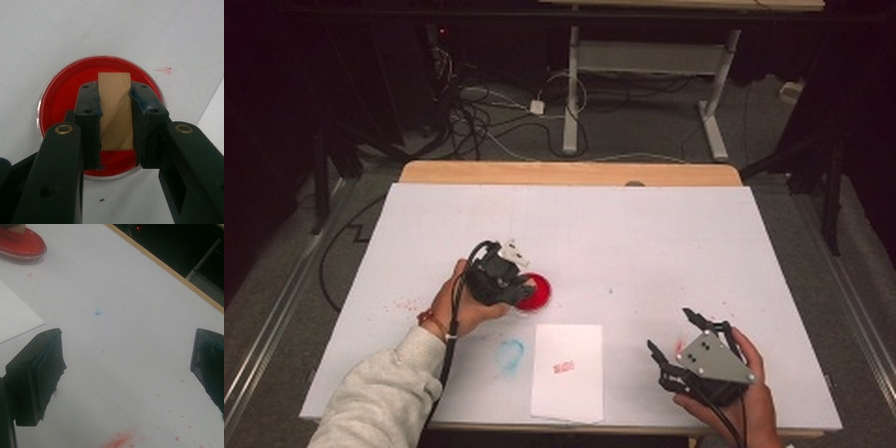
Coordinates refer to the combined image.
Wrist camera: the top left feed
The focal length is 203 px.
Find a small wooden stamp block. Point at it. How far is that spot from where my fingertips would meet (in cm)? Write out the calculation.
Where the fingertips would meet: pixel (111, 103), depth ≈ 10.8 cm
Small wooden stamp block: pixel (115, 107), depth ≈ 9.9 cm
Ahead = object depth − fingertip depth = 9.9 − 10.8 = -0.9 cm
Right of the fingertips ≈ 0.1 cm
Down from the fingertips ≈ 0.3 cm
Straight-line distance = √(ahead² + right² + down²) = √((-0.9)² + 0.1² + 0.3²) = 1.0 cm
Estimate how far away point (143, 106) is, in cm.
8.5
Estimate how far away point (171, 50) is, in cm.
15.1
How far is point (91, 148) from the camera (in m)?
0.083
